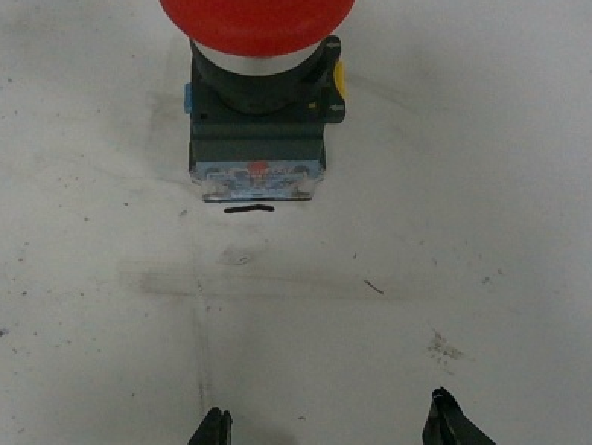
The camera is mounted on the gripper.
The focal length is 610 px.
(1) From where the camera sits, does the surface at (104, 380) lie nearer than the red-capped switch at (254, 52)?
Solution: No.
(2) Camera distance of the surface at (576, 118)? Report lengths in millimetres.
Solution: About 198 millimetres.
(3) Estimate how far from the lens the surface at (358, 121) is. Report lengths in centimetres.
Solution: Looks like 19 centimetres.
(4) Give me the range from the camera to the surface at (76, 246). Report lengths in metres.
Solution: 0.17 metres or so.
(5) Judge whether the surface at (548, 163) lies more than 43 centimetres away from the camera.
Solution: No.
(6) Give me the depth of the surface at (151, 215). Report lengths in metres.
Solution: About 0.17 metres from the camera.
